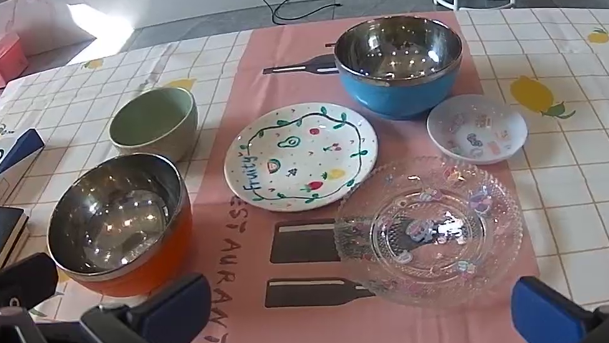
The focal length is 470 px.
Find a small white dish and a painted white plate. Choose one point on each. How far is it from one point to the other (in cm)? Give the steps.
Small white dish: pixel (475, 128), depth ≈ 44.8 cm
Painted white plate: pixel (302, 156), depth ≈ 44.0 cm
Difference in the image plane ≈ 17.0 cm
Depth difference = 44.8 - 44.0 = 0.8 cm
Straight-line distance = √(difference in the image plane² + depth difference²) = √(17.0² + 0.8²) = 17.0 cm
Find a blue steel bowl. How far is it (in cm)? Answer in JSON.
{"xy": [399, 63], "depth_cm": 47.5}
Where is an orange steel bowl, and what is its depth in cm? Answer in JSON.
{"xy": [122, 224], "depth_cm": 35.6}
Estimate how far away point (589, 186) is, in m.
0.387
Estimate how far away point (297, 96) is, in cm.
52.0
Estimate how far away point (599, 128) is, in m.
0.439
